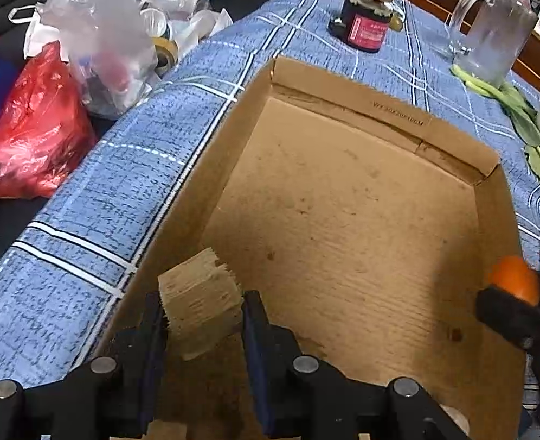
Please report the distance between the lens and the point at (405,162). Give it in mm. 243mm
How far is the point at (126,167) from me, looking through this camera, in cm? 18cm
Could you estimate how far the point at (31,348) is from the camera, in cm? 11cm
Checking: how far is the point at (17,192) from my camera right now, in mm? 444mm
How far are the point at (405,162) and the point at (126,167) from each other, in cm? 20cm
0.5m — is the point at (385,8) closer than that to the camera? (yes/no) Yes
